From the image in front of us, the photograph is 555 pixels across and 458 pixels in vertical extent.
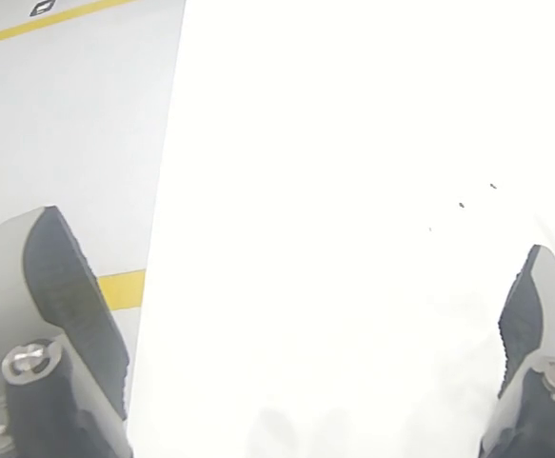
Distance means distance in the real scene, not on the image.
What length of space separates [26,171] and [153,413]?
1.610 m

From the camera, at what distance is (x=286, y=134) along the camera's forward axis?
1.137ft

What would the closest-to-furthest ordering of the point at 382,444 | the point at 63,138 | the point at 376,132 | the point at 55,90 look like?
the point at 382,444, the point at 376,132, the point at 63,138, the point at 55,90

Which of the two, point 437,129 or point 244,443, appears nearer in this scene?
point 244,443

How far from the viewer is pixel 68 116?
5.664ft

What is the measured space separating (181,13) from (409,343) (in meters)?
1.954

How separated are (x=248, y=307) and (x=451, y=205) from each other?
0.139 meters

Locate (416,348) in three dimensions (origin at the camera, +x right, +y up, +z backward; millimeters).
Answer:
(74, -63, -237)

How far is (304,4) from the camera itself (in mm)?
428

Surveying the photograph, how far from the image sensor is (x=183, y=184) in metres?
0.350

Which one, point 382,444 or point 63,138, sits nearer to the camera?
point 382,444

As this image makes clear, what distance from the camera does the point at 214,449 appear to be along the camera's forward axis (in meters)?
0.241

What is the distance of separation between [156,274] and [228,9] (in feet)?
0.964

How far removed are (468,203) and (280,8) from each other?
0.924 ft

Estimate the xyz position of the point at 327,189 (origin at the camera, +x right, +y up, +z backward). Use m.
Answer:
(0.034, 0.027, -0.308)

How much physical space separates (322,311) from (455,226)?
95 mm

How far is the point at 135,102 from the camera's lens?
5.429 ft

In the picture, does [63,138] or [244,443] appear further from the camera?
[63,138]

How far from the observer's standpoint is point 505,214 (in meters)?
0.260

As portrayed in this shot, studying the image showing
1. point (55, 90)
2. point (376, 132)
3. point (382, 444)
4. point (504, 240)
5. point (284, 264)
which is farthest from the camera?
point (55, 90)

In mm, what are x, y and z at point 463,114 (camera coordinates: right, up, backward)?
(129, 80, -307)

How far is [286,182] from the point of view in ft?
1.059

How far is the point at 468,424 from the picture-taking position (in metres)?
0.211
